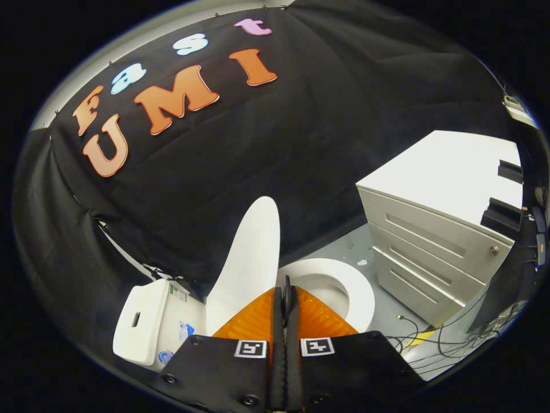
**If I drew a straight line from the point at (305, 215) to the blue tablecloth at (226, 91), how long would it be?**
not in view

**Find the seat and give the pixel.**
(356, 287)

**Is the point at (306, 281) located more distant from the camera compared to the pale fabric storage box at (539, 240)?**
can't see any pale fabric storage box

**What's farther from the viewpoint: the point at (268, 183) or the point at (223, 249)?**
the point at (223, 249)

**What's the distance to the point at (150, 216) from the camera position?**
106.1 cm

